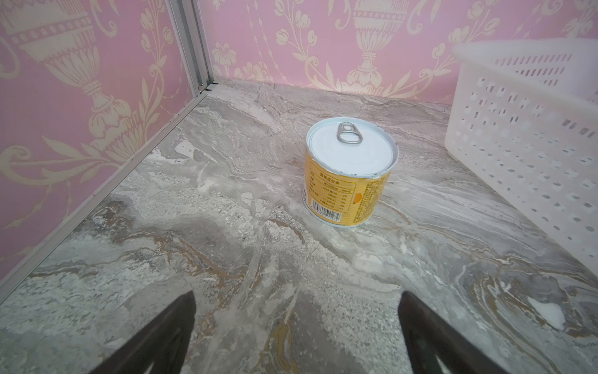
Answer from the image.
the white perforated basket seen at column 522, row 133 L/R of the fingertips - Right.
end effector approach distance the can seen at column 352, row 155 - 9.6 cm.
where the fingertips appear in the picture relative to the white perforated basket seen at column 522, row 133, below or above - Below.
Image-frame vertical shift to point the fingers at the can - Up.
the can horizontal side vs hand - Right.
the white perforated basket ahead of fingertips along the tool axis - 11.5 cm.
